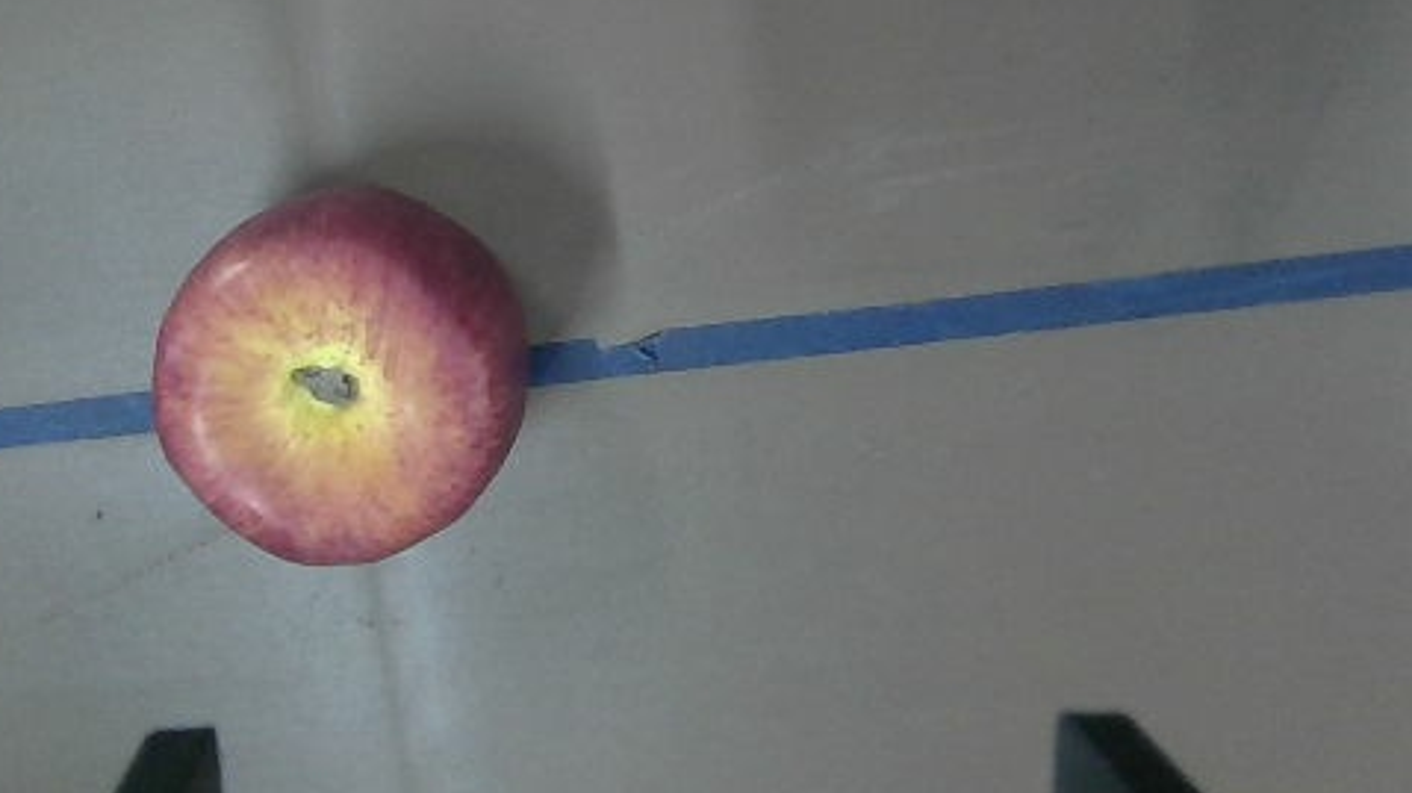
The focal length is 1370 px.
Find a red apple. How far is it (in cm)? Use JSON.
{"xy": [340, 349], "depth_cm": 25.5}
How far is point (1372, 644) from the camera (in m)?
0.314
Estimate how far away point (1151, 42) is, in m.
0.290
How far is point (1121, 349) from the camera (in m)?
0.304
